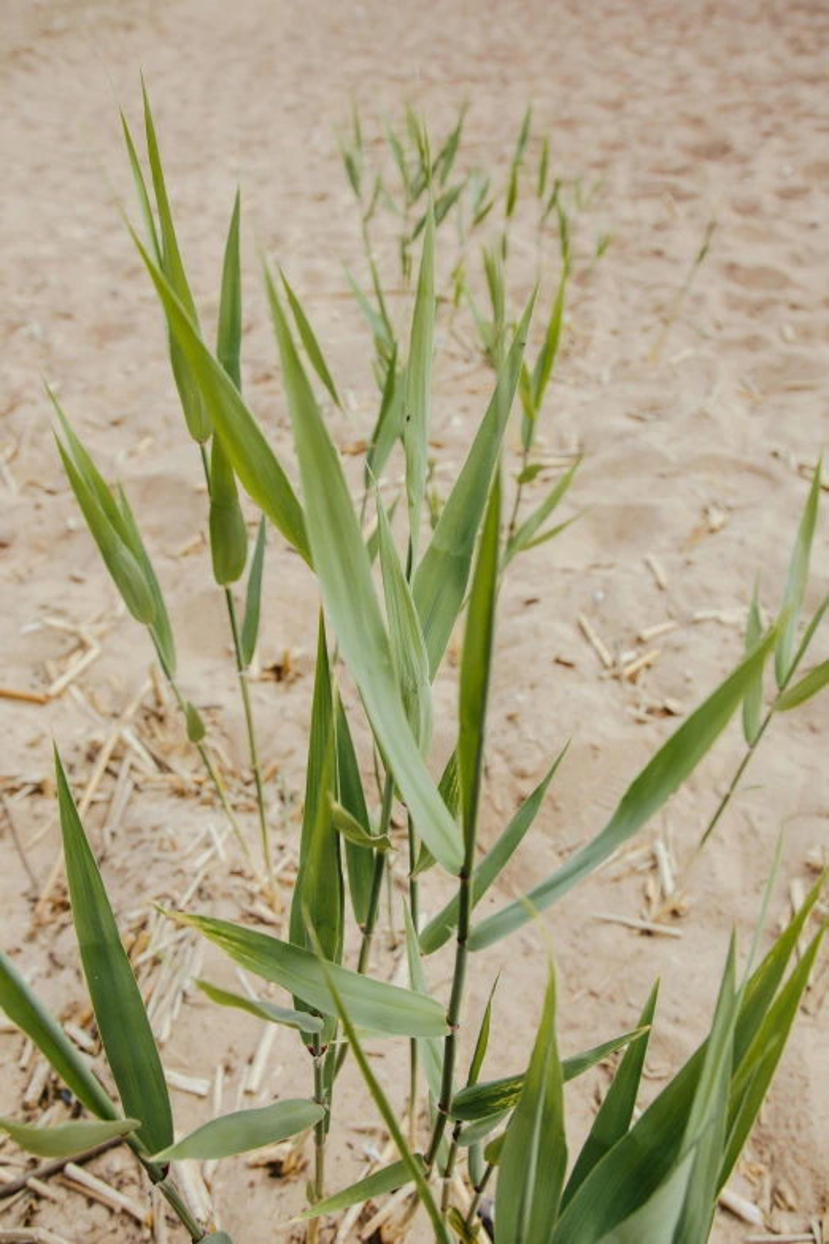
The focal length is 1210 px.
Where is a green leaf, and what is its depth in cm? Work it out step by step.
Position in the image: (358, 602)
Opposite edges: (267, 278), (448, 869)
Span in pixels = sqrt((448 - 267)^2 + (869 - 278)^2) = 618 px
Real span ≈ 20.6 cm
Distance from the camera = focal length * real span / span in pixels = 1210 * 20.6 / 618 = 40.3 cm
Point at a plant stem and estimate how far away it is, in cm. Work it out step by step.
Position in the image: (246, 703)
Opposite edges: (202, 445), (269, 890)
Span in pixels = sqrt((269 - 202)^2 + (890 - 445)^2) = 450 px
Real span ≈ 26.5 cm
Distance from the camera = focal length * real span / span in pixels = 1210 * 26.5 / 450 = 71.3 cm
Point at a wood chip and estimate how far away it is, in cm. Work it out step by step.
Position in the image: (639, 923)
Opposite edges: (593, 914), (682, 934)
Span in pixels = sqrt((682 - 593)^2 + (934 - 914)^2) = 91 px
Real span ≈ 5.8 cm
Distance from the camera = focal length * real span / span in pixels = 1210 * 5.8 / 91 = 77.1 cm
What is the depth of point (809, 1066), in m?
0.68
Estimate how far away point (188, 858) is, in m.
0.81
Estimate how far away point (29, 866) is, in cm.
80.9
